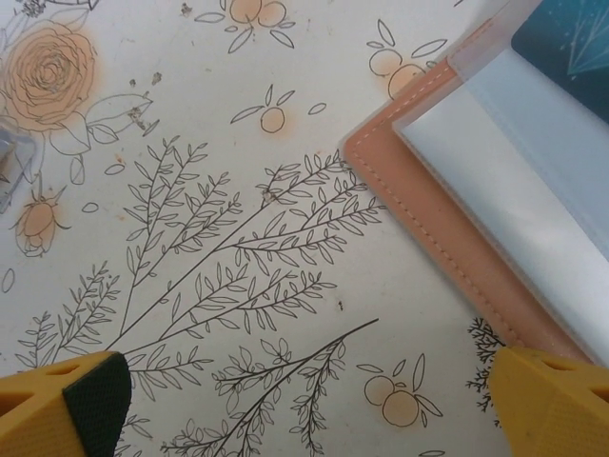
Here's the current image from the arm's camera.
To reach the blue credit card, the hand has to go right.
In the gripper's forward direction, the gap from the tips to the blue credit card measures 40 mm.
